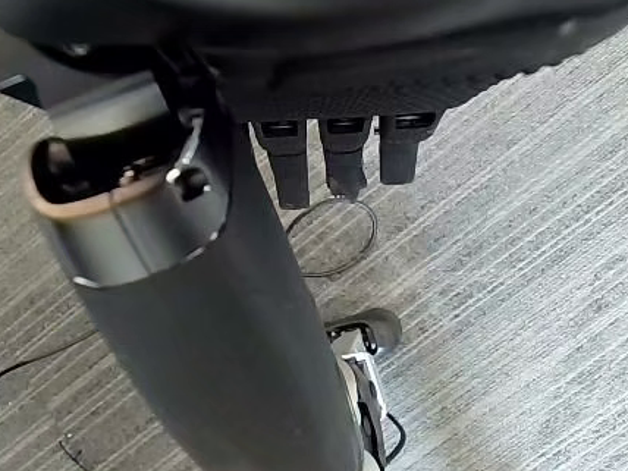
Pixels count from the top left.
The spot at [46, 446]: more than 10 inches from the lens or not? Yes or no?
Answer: yes
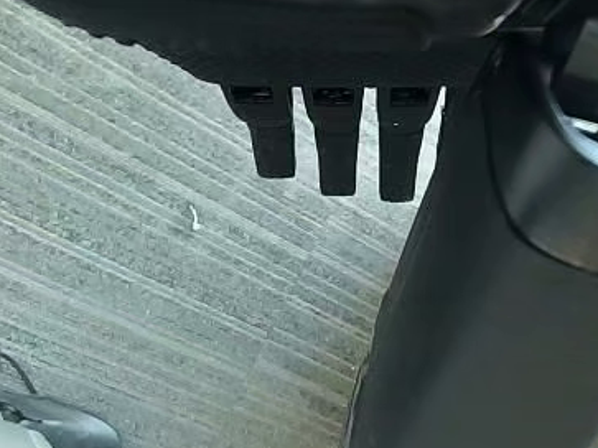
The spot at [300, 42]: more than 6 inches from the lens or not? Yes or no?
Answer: no
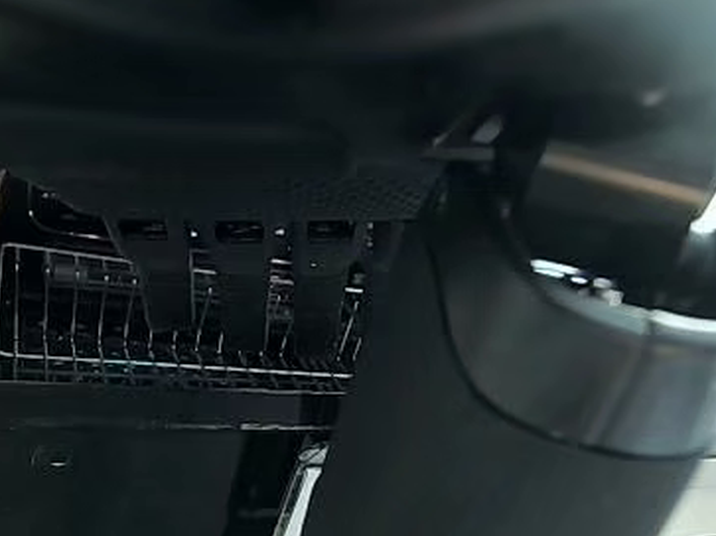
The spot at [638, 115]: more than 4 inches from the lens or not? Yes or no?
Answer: no
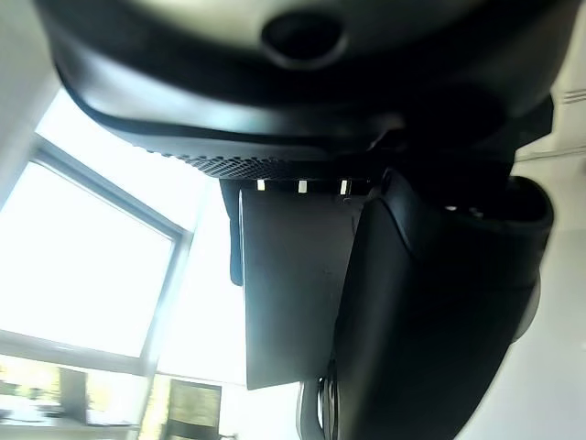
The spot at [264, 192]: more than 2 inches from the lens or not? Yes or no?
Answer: yes
